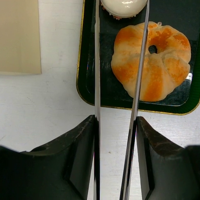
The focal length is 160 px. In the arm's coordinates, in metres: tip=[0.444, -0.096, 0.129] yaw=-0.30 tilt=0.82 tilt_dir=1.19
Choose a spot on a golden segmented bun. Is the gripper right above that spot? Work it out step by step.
Golden segmented bun: pixel (158, 62)
Where the gripper would land: (114, 108)
Offset right in the image ≈ 0.054 m
Offset up in the image ≈ 0.061 m
Image right, in the arm's axes = (cos(yaw), sin(yaw)) = (cos(-0.30), sin(-0.30)) = (0.955, -0.296)
Image up, in the arm's axes = (-sin(yaw), cos(yaw)) = (0.296, 0.955)
Move = offset right · image right + offset up · image up = 0.054 · (0.955, -0.296) + 0.061 · (0.296, 0.955) = (0.070, 0.042) m
Goal = tip + move = (0.444, -0.096) + (0.070, 0.042) = (0.514, -0.054) m
Distance to move = √(0.070² + 0.042²) = 0.082 m
Lined up (within 0.02 m)? 0.082 ≥ 0.02, so no
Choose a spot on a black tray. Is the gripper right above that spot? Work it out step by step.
Black tray: pixel (192, 12)
Where the gripper would land: (114, 108)
Offset right in the image ≈ 0.116 m
Offset up in the image ≈ 0.142 m
Image right, in the arm's axes = (cos(yaw), sin(yaw)) = (cos(-0.30), sin(-0.30)) = (0.955, -0.296)
Image up, in the arm's axes = (-sin(yaw), cos(yaw)) = (0.296, 0.955)
Move = offset right · image right + offset up · image up = 0.116 · (0.955, -0.296) + 0.142 · (0.296, 0.955) = (0.153, 0.101) m
Goal = tip + move = (0.444, -0.096) + (0.153, 0.101) = (0.597, 0.005) m
Distance to move = √(0.153² + 0.101²) = 0.183 m
Lined up (within 0.02 m)? 0.183 ≥ 0.02, so no
